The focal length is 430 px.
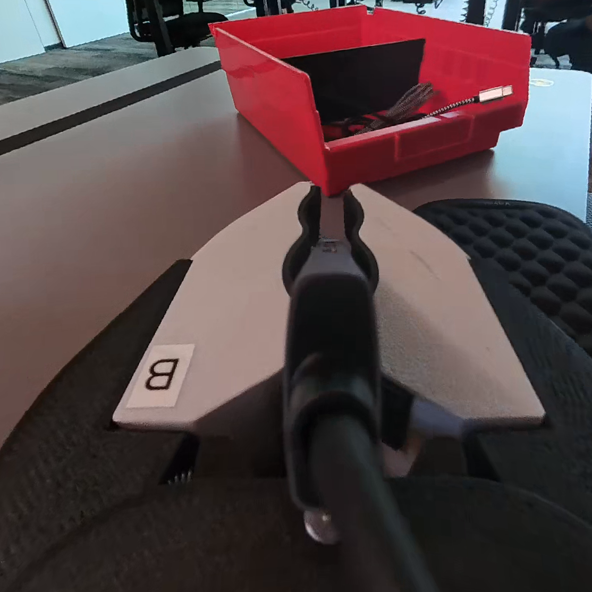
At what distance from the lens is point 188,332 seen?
0.087 metres

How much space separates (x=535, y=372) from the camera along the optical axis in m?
0.073

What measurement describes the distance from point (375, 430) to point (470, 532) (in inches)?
0.61

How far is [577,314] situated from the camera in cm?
20.4

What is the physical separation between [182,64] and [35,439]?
0.830m

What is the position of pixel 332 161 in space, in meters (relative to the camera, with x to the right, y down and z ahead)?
(0.028, -0.104, 0.305)

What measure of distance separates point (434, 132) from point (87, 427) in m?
0.326

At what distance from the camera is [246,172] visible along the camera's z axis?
394 millimetres

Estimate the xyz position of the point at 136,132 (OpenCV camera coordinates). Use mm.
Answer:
(-187, -201, 498)

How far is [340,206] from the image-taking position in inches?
12.98

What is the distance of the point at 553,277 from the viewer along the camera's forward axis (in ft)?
0.735

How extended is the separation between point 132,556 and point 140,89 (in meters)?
0.713

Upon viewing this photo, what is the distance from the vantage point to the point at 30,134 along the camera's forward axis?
0.521 metres

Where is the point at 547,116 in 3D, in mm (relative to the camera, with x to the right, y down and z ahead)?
(284, -204, 428)

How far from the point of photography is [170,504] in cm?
5.8

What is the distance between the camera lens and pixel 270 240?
0.108 m
